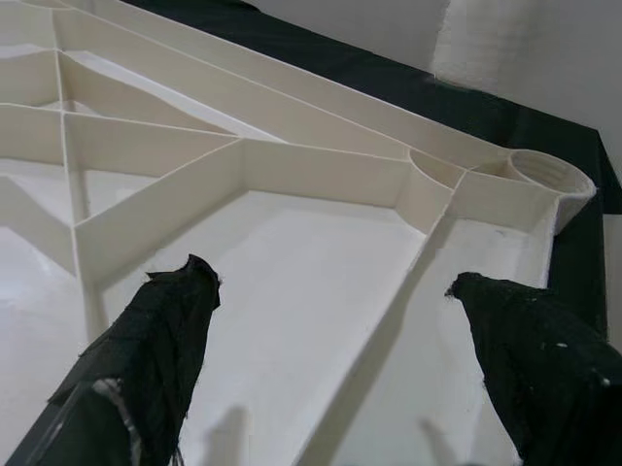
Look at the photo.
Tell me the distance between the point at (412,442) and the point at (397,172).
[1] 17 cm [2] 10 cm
[1] 17 cm

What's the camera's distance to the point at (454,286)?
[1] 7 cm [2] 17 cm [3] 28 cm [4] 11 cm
[4] 11 cm

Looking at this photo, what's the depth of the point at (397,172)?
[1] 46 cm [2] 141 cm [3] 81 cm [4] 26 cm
[4] 26 cm

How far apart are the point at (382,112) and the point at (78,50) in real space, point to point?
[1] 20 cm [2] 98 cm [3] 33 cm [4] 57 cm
[3] 33 cm

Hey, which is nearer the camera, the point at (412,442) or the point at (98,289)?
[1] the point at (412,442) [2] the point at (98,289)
[1] the point at (412,442)

